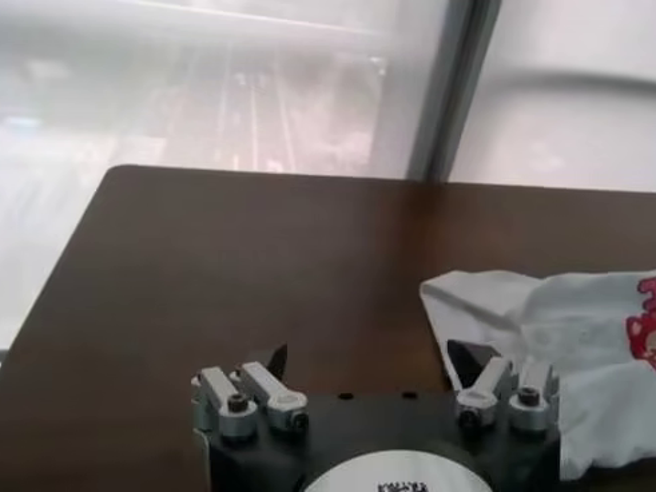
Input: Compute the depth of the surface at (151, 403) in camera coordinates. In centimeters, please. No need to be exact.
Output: 35 cm
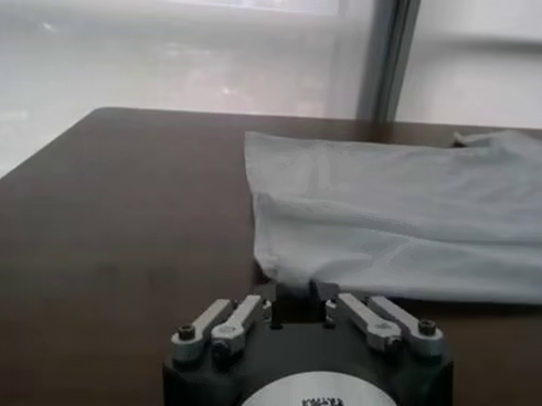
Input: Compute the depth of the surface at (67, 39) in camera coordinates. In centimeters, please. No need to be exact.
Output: 73 cm
